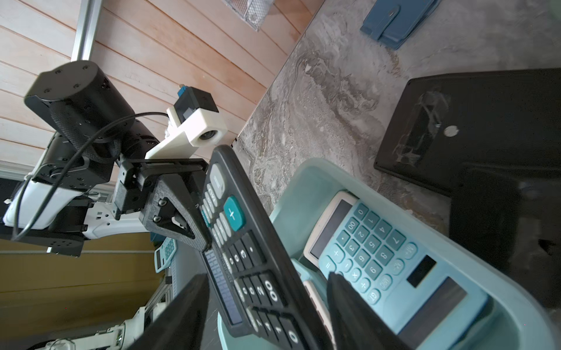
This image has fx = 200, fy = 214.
Considering the black calculator near (279, 315) and the blue calculator near (423, 298), the one nearest the gripper tips turns out to be the black calculator.
